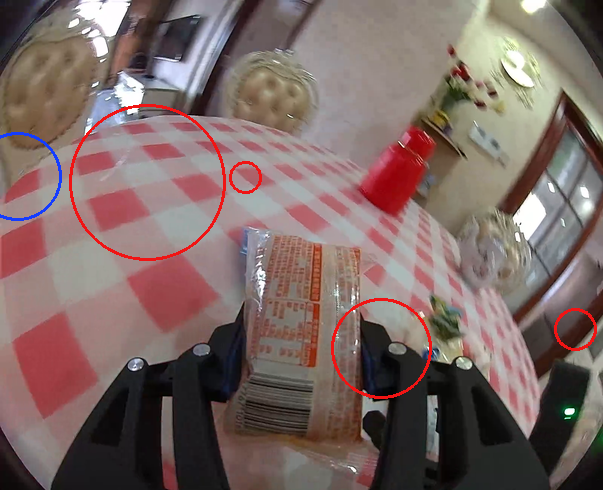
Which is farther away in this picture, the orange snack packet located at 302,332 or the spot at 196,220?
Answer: The spot at 196,220
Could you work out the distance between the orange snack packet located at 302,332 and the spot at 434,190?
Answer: 1.546 m
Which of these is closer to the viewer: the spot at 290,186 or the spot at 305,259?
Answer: The spot at 305,259
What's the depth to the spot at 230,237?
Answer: 0.226 m
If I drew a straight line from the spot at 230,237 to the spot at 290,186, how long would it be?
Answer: 0.203 m
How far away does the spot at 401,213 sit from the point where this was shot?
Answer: 0.655 m
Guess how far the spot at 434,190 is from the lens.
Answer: 1.303 m
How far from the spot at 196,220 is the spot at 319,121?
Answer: 1.306 m
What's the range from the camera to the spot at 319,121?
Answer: 1.268 m
